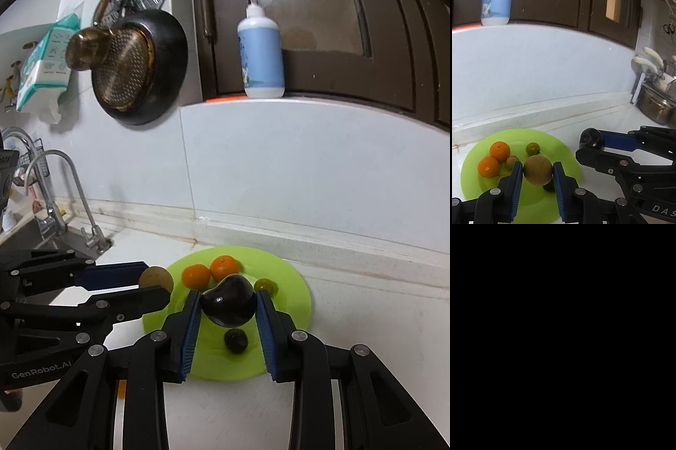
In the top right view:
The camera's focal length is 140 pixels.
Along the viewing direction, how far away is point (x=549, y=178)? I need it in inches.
around 4.2 in
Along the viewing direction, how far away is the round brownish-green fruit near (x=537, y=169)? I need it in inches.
around 4.1 in
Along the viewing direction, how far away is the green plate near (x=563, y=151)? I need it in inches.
around 11.0 in
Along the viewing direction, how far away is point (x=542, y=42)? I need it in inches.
around 10.7 in
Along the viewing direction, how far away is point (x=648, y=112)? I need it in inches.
around 21.8 in
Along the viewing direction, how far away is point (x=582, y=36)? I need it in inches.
around 12.5 in
